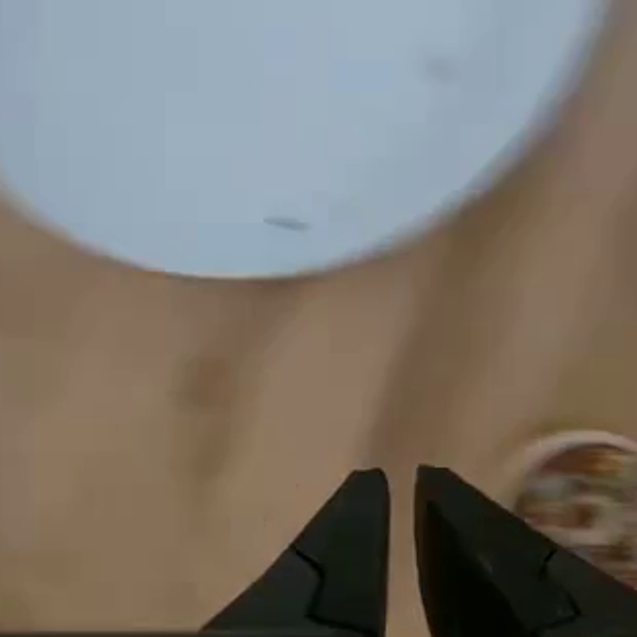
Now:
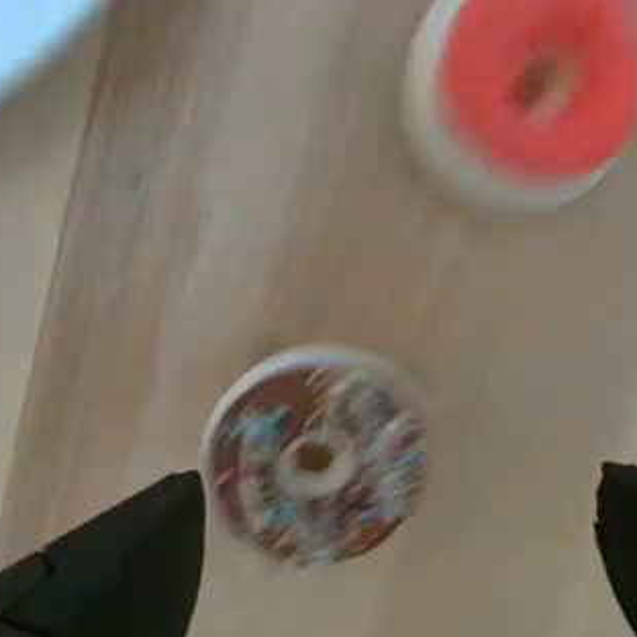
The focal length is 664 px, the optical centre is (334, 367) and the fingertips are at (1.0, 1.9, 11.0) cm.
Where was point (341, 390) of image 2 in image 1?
[616, 468]
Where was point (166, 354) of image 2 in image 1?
[470, 424]
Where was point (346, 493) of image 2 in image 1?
[612, 545]
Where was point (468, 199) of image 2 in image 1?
out of view
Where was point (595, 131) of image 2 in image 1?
out of view
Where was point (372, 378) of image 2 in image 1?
out of view
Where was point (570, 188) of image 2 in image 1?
out of view
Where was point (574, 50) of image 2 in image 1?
out of view
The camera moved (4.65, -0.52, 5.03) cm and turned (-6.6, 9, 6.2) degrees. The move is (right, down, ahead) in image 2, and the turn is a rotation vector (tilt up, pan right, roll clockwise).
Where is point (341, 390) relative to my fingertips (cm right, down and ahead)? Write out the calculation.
Same point in image 1: (616, 468)
Lens distortion: small
Corrected for the turn = (616, 468) rotated by (6.6, -9, -6.2) degrees = (503, 364)
Disparity in x = 503 - 341 = 162 px
Pixels from centre = 503 - 334 = 169 px
Depth = (focal length × move right - pixels from centre × move ahead) / disparity = (664 × 4.65 - 169 × 5.03) / 162 = (3087.6 - 850.07) / 162 = 2237.53 / 162 = 13.8 cm
Right of the camera = (x - centre x) × depth / focal length = (341 - 334) × 13.8 / 664 = 0.1 cm
Down from the camera = (y - centre y) × depth / focal length = (390 - 367) × 13.8 / 664 = 0.5 cm
Offset = (right, down, depth) - fingertips = (0.1, 0.5, 13.8) - (1.0, 1.9, 11.0) = (-0.9, -1.4, 2.8) cm
Between the fingers? no
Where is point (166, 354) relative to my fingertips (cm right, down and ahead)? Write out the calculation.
Same point in image 1: (470, 424)
Lens distortion: small
Corrected for the turn = (470, 424) rotated by (6.6, -9, -6.2) degrees = (365, 338)
Disparity in x = 365 - 166 = 199 px
Pixels from centre = 365 - 334 = 31 px
Depth = (focal length × move right - pixels from centre × move ahead) / disparity = (664 × 4.65 - 31 × 5.03) / 199 = (3087.6 - 155.93) / 199 = 2931.67 / 199 = 14.7 cm
Right of the camera = (x - centre x) × depth / focal length = (166 - 334) × 14.7 / 664 = -3.7 cm
Down from the camera = (y - centre y) × depth / focal length = (354 - 367) × 14.7 / 664 = -0.3 cm
Offset = (right, down, depth) - fingertips = (-3.7, -0.3, 14.7) - (1.0, 1.9, 11.0) = (-4.7, -2.2, 3.7) cm
Between the fingers? no
